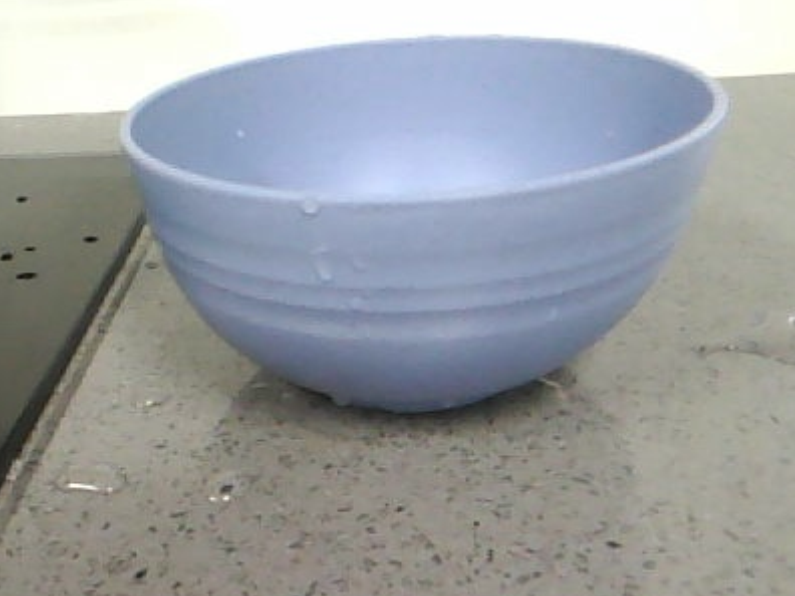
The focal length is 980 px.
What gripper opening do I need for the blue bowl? Best guess: 11.8 centimeters.
